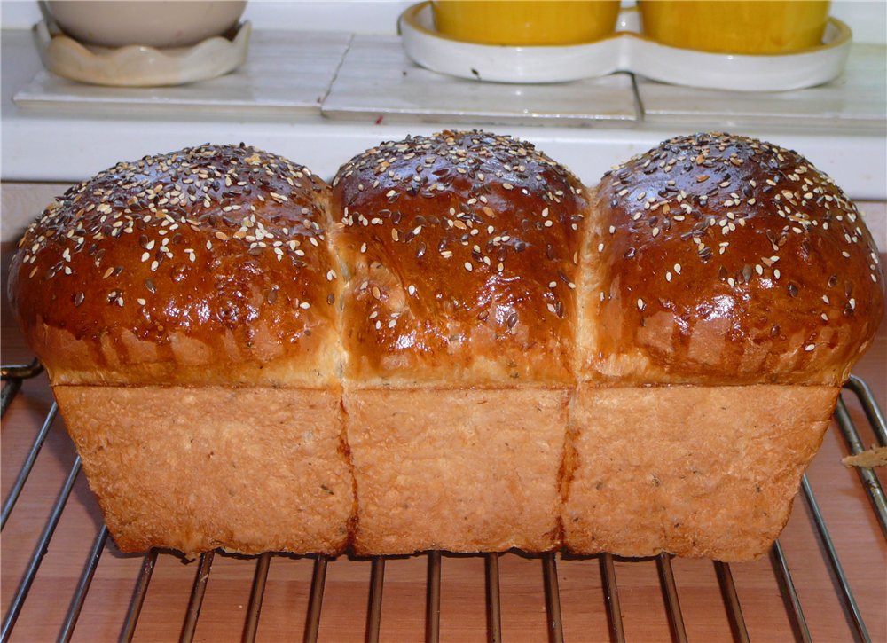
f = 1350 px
[INFO] the scalloped white dish at column 140, row 58 end-to-end length: 9 cm
[INFO] the baked bread loaf at column 457, row 338 range from camera: 43 cm
[INFO] depth at the scalloped white dish at column 140, row 58: 62 cm
[INFO] estimated 3D distance, the baked bread loaf at column 457, row 338 to the scalloped white dish at column 140, row 58: 27 cm
